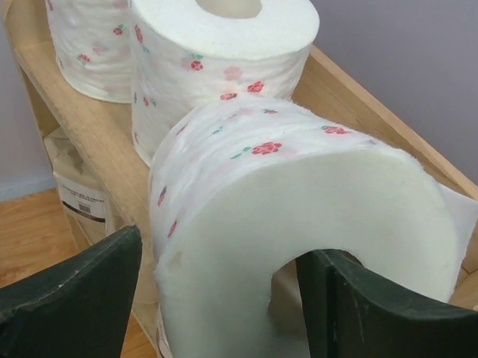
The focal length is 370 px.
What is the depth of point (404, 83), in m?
0.377
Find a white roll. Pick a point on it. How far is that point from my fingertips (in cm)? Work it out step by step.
Where the fingertips would meet: at (216, 236), depth ≈ 14.9 cm
White roll: at (223, 38), depth ≈ 18.9 cm
Forward = object depth − fingertip depth = 18.9 − 14.9 = 4.0 cm
Right of the fingertips ≈ 0.2 cm
Down from the fingertips ≈ -9.7 cm
Total distance = √(forward² + right² + down²) = √(4.0² + 0.2² + (-9.7)²) = 10.5 cm
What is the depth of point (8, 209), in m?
0.686
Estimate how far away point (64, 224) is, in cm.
69.2
